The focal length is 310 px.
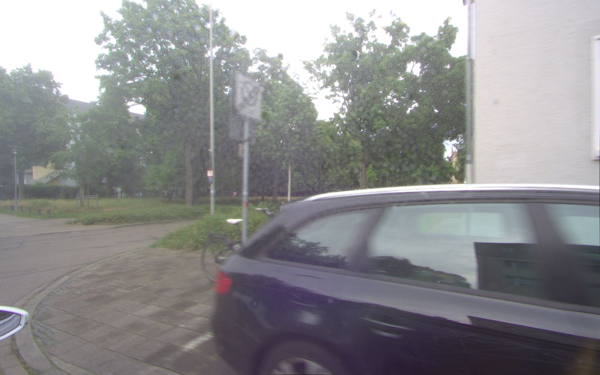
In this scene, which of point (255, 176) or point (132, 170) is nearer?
point (132, 170)

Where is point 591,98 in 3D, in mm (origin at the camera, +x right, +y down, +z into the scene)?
(3955, -1239, 4164)

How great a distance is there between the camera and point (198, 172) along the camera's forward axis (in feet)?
87.8

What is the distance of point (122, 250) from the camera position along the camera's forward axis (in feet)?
28.2

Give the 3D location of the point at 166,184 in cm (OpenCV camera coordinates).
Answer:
(-1191, -78, 2730)

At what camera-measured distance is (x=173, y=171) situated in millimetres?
26995

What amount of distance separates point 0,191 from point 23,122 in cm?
1412

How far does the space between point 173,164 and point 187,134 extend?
909 centimetres

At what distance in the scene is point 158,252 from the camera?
25.8 ft

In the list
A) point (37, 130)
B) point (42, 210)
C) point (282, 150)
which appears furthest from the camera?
point (37, 130)

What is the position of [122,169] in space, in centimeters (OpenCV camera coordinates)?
(-1957, -248, 3377)

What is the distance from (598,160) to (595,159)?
0.12ft

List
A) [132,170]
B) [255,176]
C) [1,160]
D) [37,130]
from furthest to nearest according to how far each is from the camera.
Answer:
[255,176], [132,170], [37,130], [1,160]

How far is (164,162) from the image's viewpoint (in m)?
28.7

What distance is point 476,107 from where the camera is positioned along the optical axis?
16.9 feet

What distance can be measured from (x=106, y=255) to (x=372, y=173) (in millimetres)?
64200

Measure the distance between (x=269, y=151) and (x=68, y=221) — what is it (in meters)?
11.3

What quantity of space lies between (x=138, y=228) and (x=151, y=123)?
8.17 m

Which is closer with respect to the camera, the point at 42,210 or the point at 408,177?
the point at 42,210

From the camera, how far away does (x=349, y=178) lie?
222 ft

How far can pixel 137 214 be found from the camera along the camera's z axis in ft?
55.0

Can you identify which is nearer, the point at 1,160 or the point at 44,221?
the point at 44,221

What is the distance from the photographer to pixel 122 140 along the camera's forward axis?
1386 inches
